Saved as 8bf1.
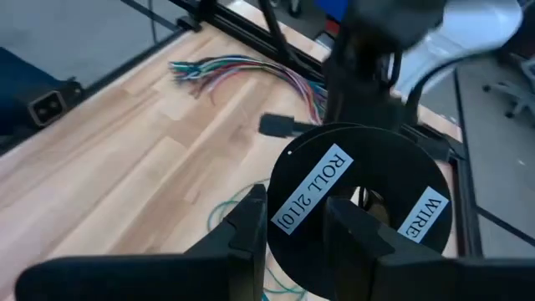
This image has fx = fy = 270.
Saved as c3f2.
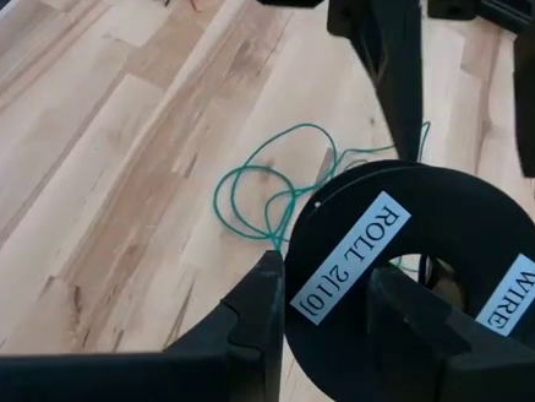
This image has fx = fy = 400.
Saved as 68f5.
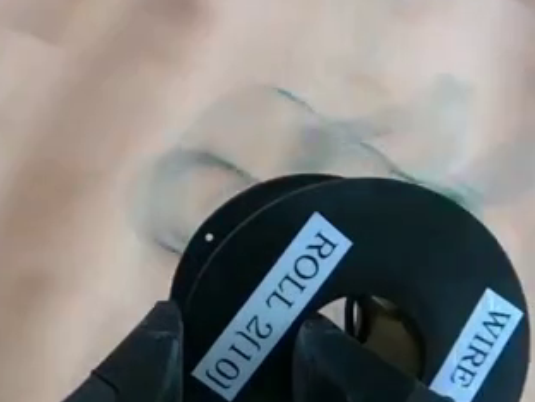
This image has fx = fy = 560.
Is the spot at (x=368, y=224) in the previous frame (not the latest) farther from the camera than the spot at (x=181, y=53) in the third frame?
nope
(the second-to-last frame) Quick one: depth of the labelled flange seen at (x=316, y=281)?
9.7 cm
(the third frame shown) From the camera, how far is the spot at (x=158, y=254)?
34.7 cm
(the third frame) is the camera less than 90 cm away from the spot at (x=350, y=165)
yep
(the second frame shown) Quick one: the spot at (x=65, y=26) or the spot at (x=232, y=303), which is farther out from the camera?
the spot at (x=65, y=26)
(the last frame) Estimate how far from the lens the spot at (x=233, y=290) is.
10.4 cm
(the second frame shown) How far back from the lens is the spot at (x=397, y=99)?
13.3 cm
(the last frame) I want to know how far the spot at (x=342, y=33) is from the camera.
46.2 cm
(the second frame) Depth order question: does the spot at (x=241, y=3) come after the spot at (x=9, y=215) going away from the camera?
yep
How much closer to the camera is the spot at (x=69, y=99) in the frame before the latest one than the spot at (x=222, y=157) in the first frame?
7.8 cm
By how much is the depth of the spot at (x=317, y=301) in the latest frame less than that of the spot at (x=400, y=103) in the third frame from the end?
9.8 cm
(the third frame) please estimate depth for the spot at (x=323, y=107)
42.9 cm
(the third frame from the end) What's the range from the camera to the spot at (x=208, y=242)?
6.2 cm
